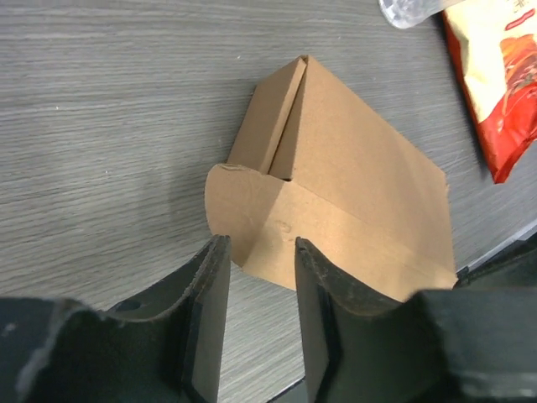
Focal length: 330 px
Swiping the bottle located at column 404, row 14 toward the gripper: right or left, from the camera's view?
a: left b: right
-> a
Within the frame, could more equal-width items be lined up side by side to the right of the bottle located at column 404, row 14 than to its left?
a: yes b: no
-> b
